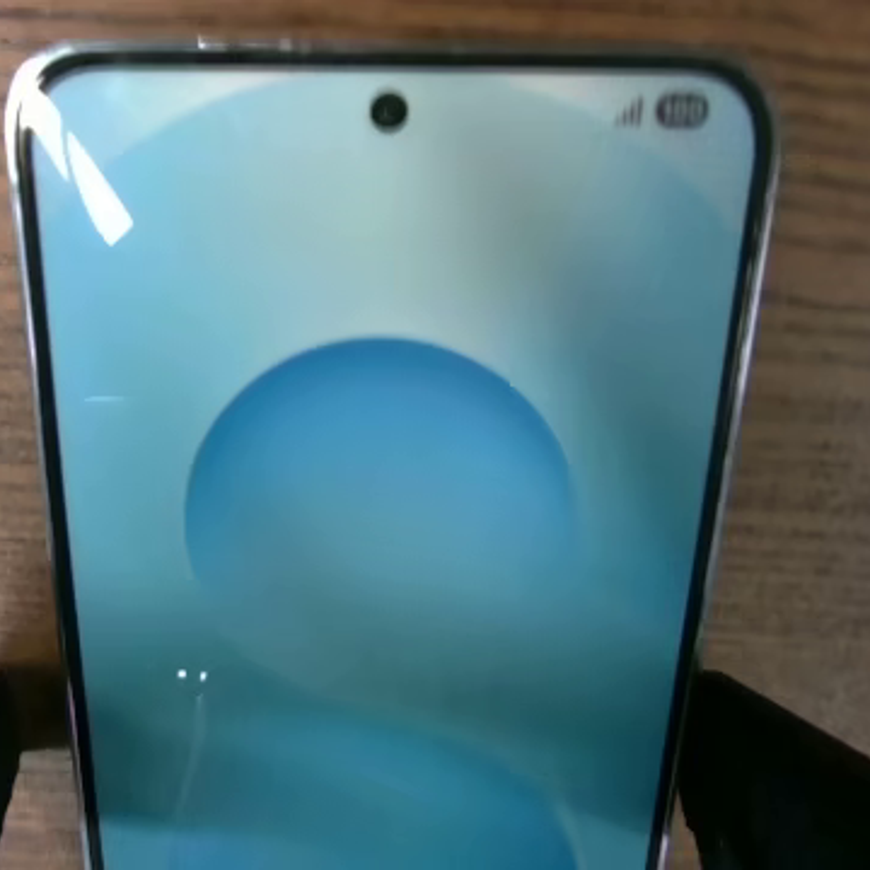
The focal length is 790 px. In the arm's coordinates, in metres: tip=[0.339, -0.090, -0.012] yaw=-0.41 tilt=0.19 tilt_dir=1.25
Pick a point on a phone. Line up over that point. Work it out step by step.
Phone: pixel (395, 254)
Spot straight below the gripper: (349, 714)
Gap right in the image ≈ 0.004 m
Gap up in the image ≈ 0.055 m
Image right, in the arm's axes = (cos(yaw), sin(yaw)) = (cos(-0.41), sin(-0.41)) = (0.917, -0.399)
Image up, in the arm's axes = (-sin(yaw), cos(yaw)) = (0.399, 0.917)
Move = gap right × image right + gap up × image up = 0.004 × (0.917, -0.399) + 0.055 × (0.399, 0.917) = (0.026, 0.049) m
Target = tip + move = (0.339, -0.090) + (0.026, 0.049) = (0.365, -0.041) m
Length of the move = √(0.026² + 0.049²) = 0.055 m
Already lined up (within 0.02 m)? 0.055 ≥ 0.02, so no
